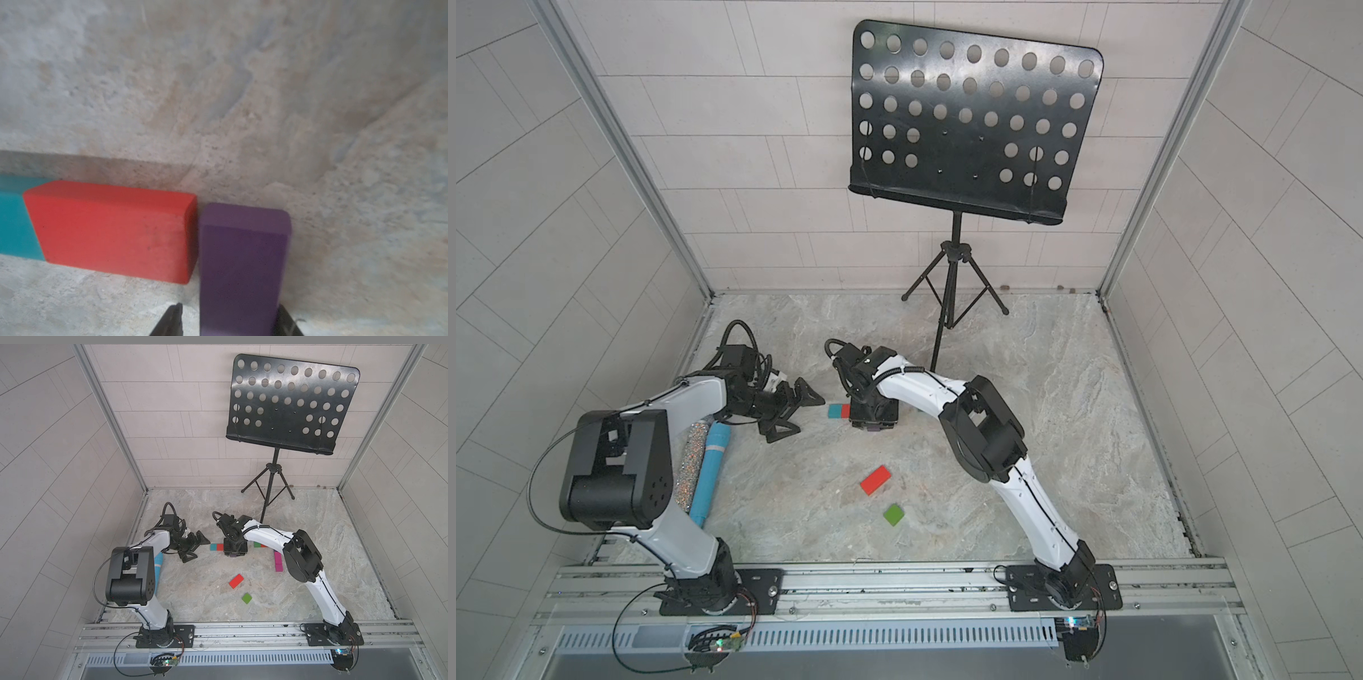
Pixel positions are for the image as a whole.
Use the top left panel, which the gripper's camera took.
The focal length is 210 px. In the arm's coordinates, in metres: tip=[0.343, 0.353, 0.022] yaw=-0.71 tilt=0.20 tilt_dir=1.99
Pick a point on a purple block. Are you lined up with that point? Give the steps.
Purple block: at (242, 271)
Where the gripper would land: (226, 311)
Error right in the image ~ 0.007 m
Error up in the image ~ 0.031 m
Image right, in the arm's axes = (cos(yaw), sin(yaw)) = (cos(-0.71), sin(-0.71)) = (0.758, -0.652)
Image up, in the arm's axes = (-sin(yaw), cos(yaw)) = (0.652, 0.758)
Move = error right * image right + error up * image up = 0.007 * (0.758, -0.652) + 0.031 * (0.652, 0.758) = (0.026, 0.019) m
Goal = tip + move = (0.343, 0.353) + (0.026, 0.019) = (0.369, 0.372) m
Distance to move = sqrt(0.026**2 + 0.019**2) = 0.032 m
Lined up (within 0.02 m)? 0.032 >= 0.02, so no
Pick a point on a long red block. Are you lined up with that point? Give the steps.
Long red block: at (111, 229)
Where the gripper would land: (226, 311)
Error right in the image ~ -0.041 m
Error up in the image ~ 0.043 m
Image right, in the arm's axes = (cos(yaw), sin(yaw)) = (cos(-0.71), sin(-0.71)) = (0.758, -0.652)
Image up, in the arm's axes = (-sin(yaw), cos(yaw)) = (0.652, 0.758)
Move = error right * image right + error up * image up = -0.041 * (0.758, -0.652) + 0.043 * (0.652, 0.758) = (-0.003, 0.059) m
Goal = tip + move = (0.343, 0.353) + (-0.003, 0.059) = (0.340, 0.412) m
Distance to move = sqrt((-0.003)**2 + 0.059**2) = 0.059 m
Lined up (within 0.02 m)? 0.059 >= 0.02, so no
